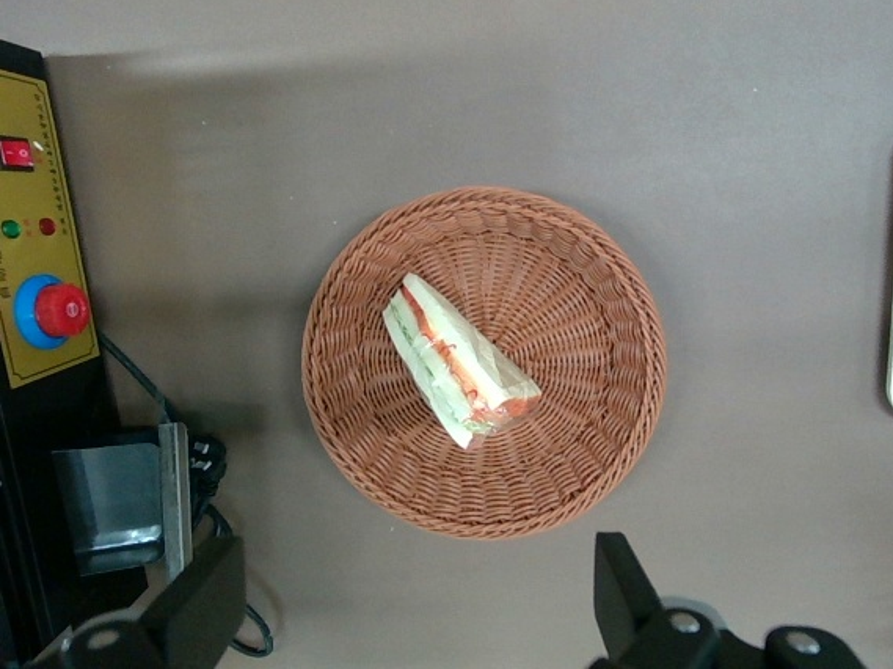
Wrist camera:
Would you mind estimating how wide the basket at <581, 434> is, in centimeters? Just about 29.0 centimeters.
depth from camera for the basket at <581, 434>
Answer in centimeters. 53.6 centimeters or so.
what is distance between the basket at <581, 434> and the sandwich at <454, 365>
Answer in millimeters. It's about 161 millimeters.
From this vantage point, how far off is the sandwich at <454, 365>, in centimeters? I'd say 43.6 centimeters.
